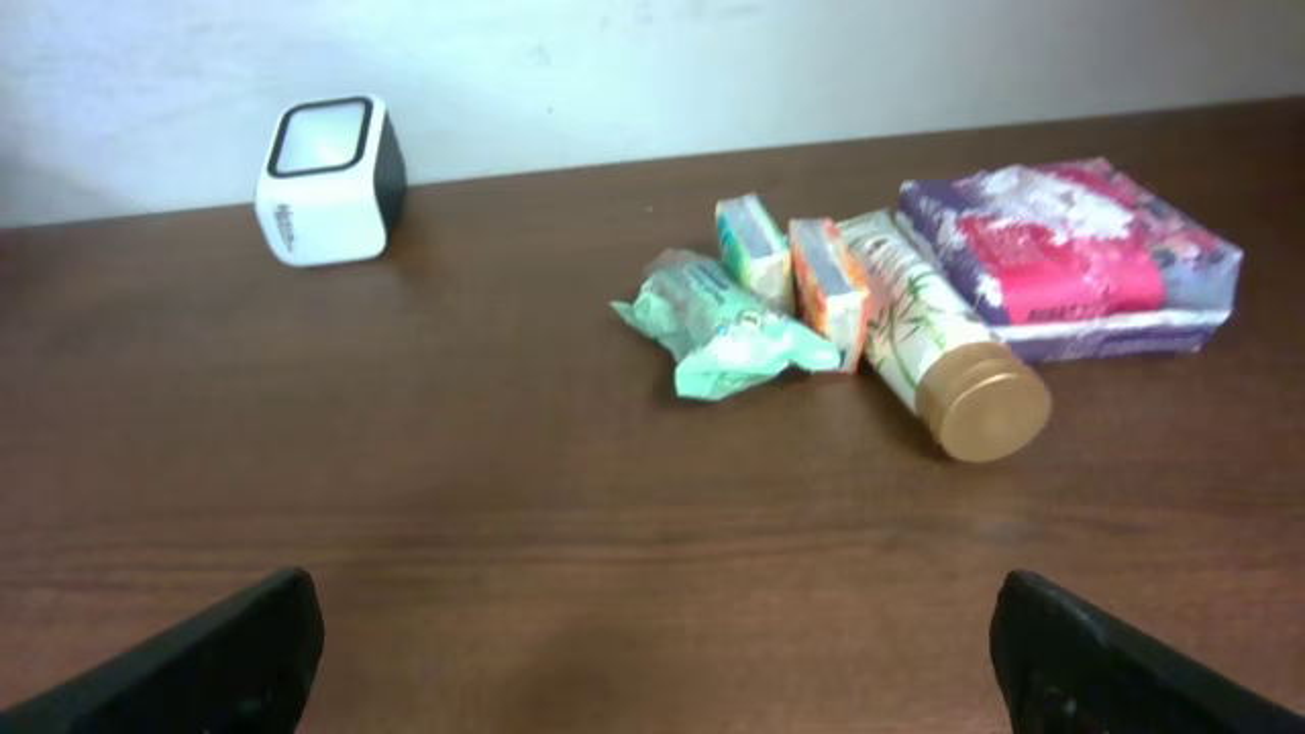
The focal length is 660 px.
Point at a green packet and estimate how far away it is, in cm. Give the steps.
Location: (731, 339)
Endpoints: (682, 397), (752, 297)
Size in the image = sqrt((752 - 682)**2 + (397 - 297)**2) = 122 px
Real size ~ 6.0 cm
Distance = focal length * real size / size in the image = 660 * 6.0 / 122 = 32.5 cm
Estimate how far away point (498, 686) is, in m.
0.242
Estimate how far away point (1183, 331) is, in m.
0.322
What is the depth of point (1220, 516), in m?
0.263
